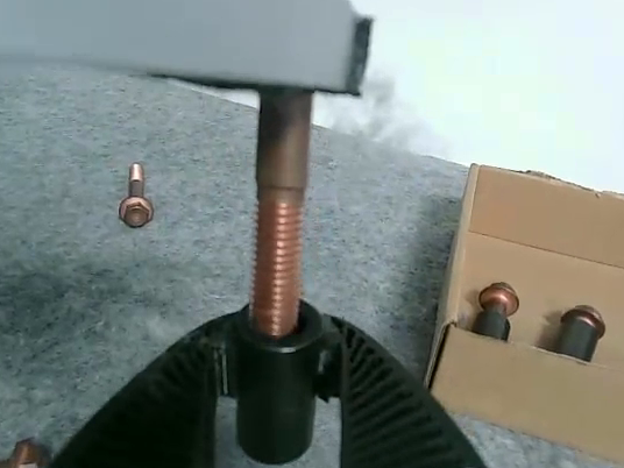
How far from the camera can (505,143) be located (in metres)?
0.422

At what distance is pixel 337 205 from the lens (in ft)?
1.228

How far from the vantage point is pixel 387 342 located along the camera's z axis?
10.57 inches

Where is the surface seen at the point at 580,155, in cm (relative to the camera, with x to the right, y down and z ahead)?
(20.4, -6.0, 40.1)

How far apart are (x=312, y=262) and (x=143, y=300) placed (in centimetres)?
9.9

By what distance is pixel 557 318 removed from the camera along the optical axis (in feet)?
0.957

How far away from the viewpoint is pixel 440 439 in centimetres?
8.6

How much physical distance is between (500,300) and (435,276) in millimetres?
48

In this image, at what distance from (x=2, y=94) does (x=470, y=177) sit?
0.432m

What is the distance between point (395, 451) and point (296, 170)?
5.5 centimetres

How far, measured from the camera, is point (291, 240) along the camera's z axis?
0.105m

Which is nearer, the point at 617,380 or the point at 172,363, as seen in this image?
the point at 172,363

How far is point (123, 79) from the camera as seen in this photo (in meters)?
0.547

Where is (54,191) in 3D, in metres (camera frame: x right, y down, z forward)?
(-0.176, -0.029, 0.359)

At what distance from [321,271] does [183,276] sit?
80 mm

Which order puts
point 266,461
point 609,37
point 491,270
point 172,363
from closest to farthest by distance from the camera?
point 172,363, point 266,461, point 491,270, point 609,37

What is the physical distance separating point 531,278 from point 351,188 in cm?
14.3

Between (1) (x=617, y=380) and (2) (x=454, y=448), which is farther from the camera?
(1) (x=617, y=380)

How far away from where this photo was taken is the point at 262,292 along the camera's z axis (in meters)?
0.108

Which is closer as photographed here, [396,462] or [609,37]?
[396,462]

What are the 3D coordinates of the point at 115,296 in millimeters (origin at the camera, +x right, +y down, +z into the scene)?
(-104, 33, 280)

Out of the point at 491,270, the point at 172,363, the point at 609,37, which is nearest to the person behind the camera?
the point at 172,363

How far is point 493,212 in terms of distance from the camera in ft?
1.127
